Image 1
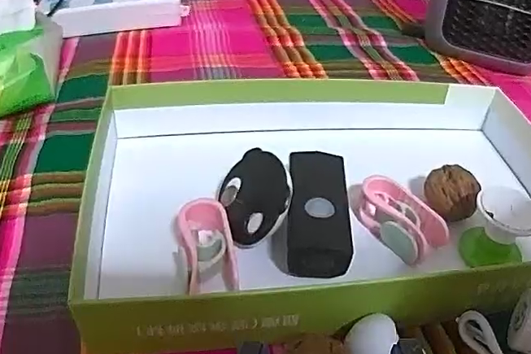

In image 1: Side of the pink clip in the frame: right.
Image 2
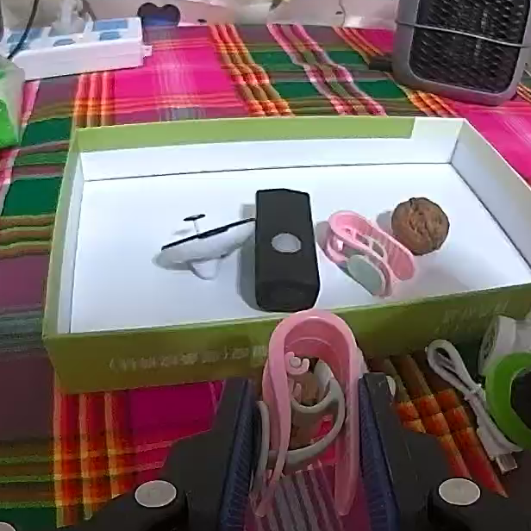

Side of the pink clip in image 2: right.
